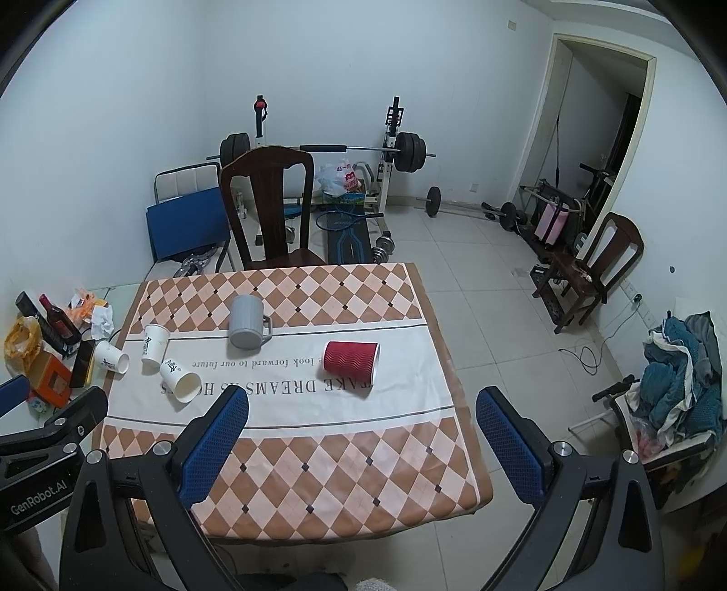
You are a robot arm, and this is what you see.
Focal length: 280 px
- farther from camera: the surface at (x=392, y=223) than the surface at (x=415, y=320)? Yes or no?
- yes
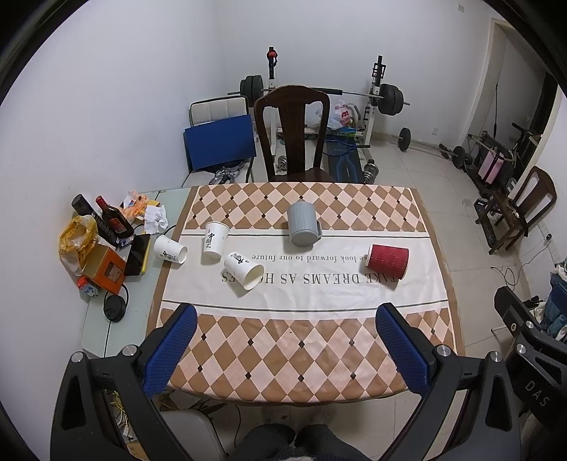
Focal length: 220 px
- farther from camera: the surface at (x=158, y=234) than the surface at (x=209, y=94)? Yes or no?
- no
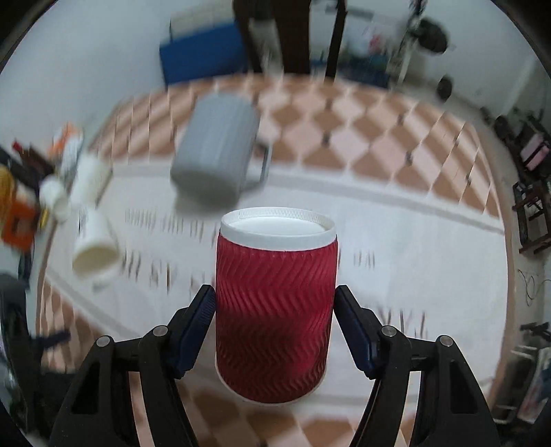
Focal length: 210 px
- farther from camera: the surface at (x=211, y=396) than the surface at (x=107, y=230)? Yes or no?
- no
